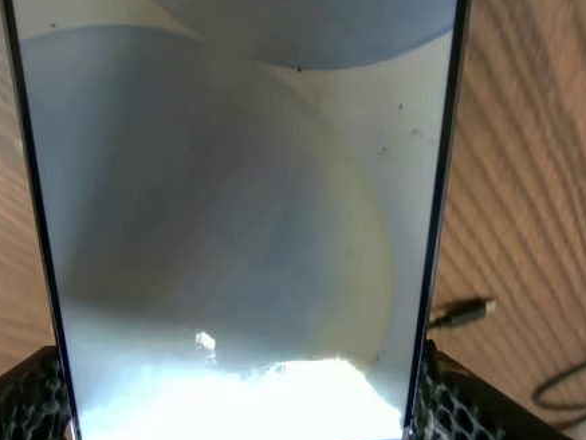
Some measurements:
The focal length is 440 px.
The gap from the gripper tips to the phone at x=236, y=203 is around 4.1 cm.
